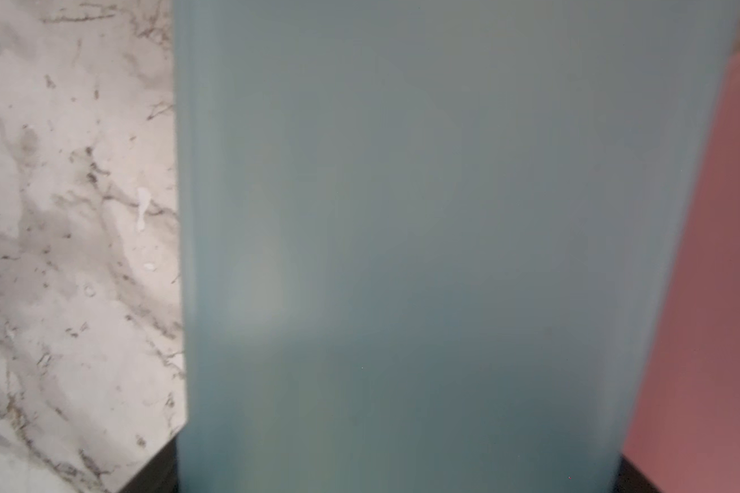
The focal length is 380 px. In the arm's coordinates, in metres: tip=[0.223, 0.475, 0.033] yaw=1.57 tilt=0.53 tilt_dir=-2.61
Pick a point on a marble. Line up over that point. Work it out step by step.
Marble: at (7, 384)
Spot straight below the gripper: (412, 387)
Offset right in the picture ≈ -0.186 m
Offset up in the picture ≈ -0.024 m
Picture right, in the arm's axes = (cos(yaw), sin(yaw)) = (cos(1.57), sin(1.57)) = (0.001, 1.000)
Picture up, in the arm's axes = (-sin(yaw), cos(yaw)) = (-1.000, 0.001)
Move = offset right × picture right + offset up × picture up = -0.186 × (0.001, 1.000) + (-0.024) × (-1.000, 0.001) = (0.024, -0.186) m
Target = tip + move = (0.223, 0.475) + (0.024, -0.186) = (0.247, 0.289) m
Distance to move = √(0.024² + (-0.186)²) = 0.188 m
Lined up to begin with (within 0.02 m)? 0.188 ≥ 0.02, so no
